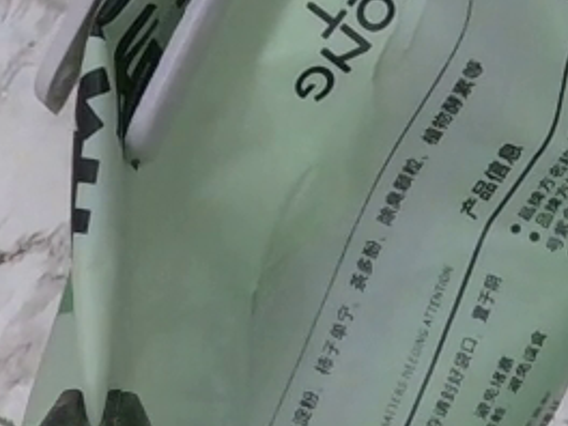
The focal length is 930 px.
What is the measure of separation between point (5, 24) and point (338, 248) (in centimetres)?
14.9

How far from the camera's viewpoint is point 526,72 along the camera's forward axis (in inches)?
7.54

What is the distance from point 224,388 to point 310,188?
1.72 inches

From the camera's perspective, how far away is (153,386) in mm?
154

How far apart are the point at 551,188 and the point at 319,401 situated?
0.209 feet

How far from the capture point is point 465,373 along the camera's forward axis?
0.642ft

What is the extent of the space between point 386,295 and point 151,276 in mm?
57

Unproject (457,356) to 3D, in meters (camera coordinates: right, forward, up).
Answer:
(0.035, 0.196, -0.030)

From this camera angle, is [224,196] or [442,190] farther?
[442,190]

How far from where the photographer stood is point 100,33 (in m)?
0.131

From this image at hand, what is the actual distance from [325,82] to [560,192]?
5.5 cm

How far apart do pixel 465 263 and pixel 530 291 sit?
0.014 meters

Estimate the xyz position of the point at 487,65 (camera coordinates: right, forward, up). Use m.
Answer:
(0.038, 0.189, 0.028)

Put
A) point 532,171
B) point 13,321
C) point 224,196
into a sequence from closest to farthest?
point 224,196
point 532,171
point 13,321

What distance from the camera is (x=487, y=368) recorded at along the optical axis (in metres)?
0.197

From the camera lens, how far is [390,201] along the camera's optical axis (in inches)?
7.77

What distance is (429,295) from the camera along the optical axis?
0.646 feet

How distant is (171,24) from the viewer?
0.476 ft

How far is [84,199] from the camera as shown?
0.141 meters

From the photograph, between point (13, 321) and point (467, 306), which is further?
point (13, 321)

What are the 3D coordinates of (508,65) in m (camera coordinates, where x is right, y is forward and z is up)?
(0.042, 0.190, 0.028)

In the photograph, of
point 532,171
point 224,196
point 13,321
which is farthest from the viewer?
point 13,321

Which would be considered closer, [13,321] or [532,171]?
[532,171]
